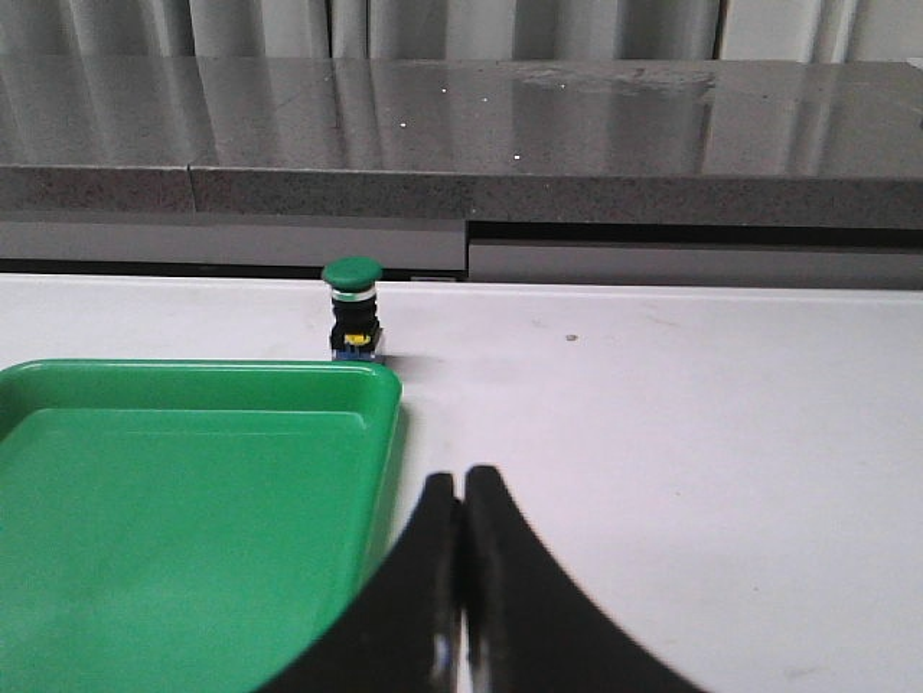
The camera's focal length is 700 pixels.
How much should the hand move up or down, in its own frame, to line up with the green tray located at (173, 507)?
5.7 inches down

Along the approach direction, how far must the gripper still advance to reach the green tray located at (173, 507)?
8.6 inches

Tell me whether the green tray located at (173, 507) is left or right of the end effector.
left

